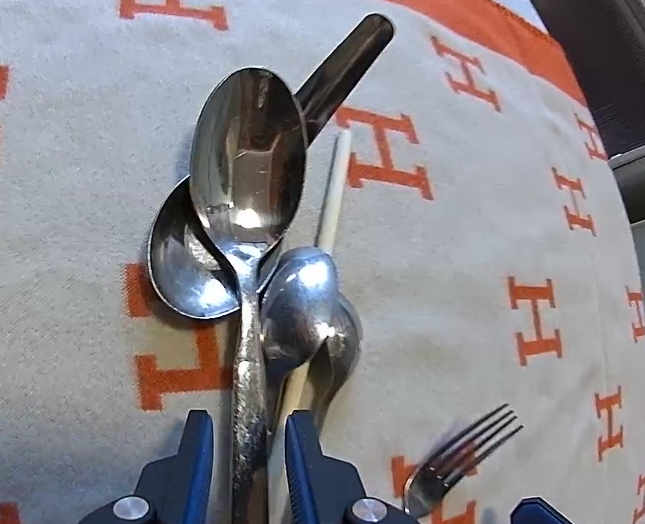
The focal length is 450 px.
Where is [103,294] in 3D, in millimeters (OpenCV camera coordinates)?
(-64, 9, 120)

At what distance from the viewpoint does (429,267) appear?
0.611ft

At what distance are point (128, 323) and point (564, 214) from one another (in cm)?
26.7

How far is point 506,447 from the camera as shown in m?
0.187

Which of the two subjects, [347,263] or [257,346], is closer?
[257,346]

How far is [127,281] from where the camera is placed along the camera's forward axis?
0.125 m

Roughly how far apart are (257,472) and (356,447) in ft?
0.138

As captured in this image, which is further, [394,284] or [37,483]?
[394,284]

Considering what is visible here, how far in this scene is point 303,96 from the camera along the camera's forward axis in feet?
0.484

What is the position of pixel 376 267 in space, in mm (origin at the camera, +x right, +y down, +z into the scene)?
(21, 2, 172)

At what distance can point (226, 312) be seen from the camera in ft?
0.431

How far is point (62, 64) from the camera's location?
0.132 meters

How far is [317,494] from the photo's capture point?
0.271 ft

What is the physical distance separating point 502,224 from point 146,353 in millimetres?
184

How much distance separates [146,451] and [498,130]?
0.809 feet

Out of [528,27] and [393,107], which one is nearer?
[393,107]

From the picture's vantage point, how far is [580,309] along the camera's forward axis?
0.814ft
